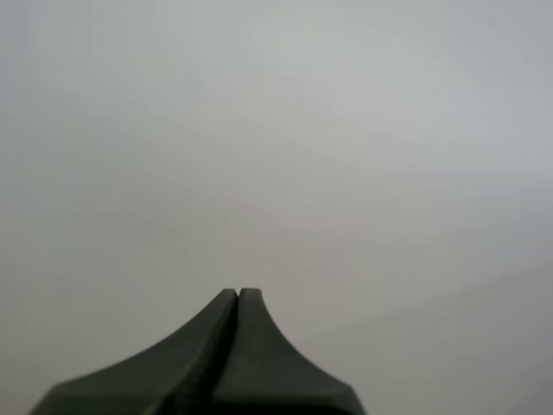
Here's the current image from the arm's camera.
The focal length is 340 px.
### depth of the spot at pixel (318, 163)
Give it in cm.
34.3

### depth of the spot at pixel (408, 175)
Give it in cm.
34.9

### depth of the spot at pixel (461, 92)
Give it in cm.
33.7

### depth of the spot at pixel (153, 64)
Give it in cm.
32.1

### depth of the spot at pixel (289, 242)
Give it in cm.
35.7

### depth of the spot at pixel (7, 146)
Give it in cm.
33.5

